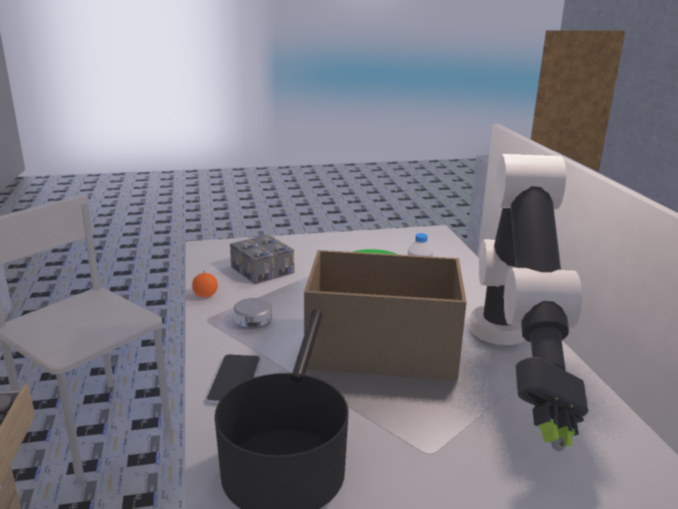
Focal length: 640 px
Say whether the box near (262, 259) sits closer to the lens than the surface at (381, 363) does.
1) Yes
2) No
2
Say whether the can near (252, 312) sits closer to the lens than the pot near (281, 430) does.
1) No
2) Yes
1
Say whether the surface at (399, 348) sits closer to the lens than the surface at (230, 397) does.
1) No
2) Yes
1
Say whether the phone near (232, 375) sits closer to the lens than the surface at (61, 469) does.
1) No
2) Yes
2
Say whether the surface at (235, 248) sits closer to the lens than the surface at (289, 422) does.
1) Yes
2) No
2
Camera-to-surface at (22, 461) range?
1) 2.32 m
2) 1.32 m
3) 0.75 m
1
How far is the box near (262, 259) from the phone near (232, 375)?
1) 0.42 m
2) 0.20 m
1
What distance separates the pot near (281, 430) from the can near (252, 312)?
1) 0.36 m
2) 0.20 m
1
